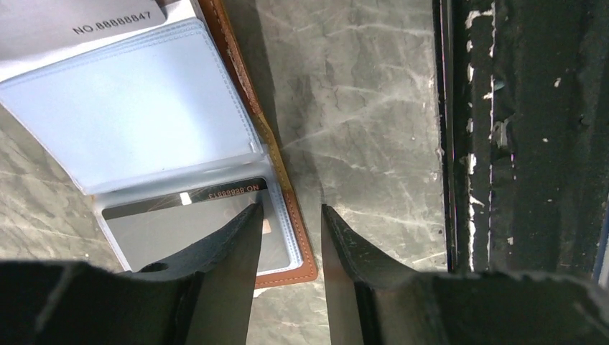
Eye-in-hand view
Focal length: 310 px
How far away does the point at (504, 49) sit from the point where this was shot?
Answer: It's 11.9 cm away.
Tell me the distance from the viewpoint to the point at (84, 141).
Answer: Somewhere near 13.1 cm.
More than 9 cm between the camera and the point at (220, 41)?
Answer: yep
Find the depth of the point at (224, 244).
Answer: Roughly 9.3 cm.
If I'm looking through this camera, how far away is the point at (348, 300)?
Answer: Its depth is about 6.6 cm.
Checking: how far is the point at (421, 182) from the point at (504, 49)?
Answer: The distance is about 6.3 cm.
the depth at the point at (421, 182)?
Answer: Maybe 14.7 cm.
How far off is the point at (556, 31) from whoever took this picture?
Answer: Its depth is about 11.5 cm.
